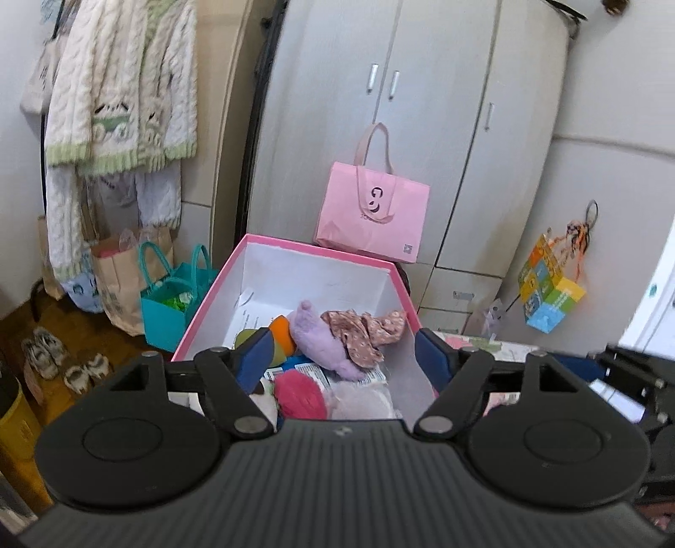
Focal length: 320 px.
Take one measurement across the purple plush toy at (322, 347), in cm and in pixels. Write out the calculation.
True span ~ 3.6 cm
Edge pixels: (309, 358), (335, 337)
Span in the image = sqrt((335 - 309)**2 + (358 - 337)**2) = 33 px
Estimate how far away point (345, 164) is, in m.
0.95
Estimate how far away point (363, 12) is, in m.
0.78
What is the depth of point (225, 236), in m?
1.28
